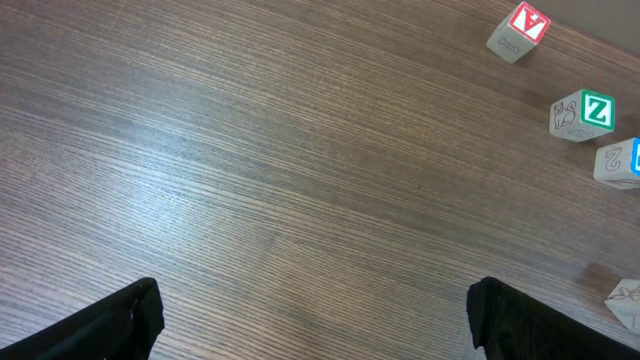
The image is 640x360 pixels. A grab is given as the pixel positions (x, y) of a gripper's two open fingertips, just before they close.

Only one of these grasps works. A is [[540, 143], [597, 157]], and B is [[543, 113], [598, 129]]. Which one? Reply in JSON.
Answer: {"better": "B", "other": "slips"}

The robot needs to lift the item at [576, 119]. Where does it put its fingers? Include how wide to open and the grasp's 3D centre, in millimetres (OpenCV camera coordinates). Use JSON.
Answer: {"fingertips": [[566, 94], [566, 145]], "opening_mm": 48, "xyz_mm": [211, -53, 277]}

